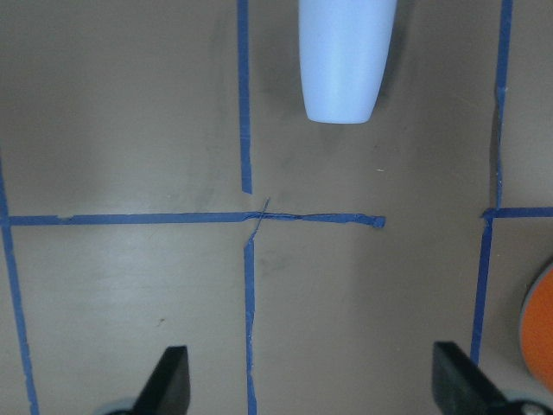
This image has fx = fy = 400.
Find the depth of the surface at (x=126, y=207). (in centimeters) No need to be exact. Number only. 40
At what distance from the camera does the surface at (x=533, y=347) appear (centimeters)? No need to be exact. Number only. 40
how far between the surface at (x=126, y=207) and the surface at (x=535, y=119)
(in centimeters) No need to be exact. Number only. 40
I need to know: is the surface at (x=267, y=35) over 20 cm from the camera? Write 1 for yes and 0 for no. 1
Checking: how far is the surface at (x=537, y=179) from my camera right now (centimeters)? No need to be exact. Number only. 39
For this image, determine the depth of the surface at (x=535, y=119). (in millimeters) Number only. 379
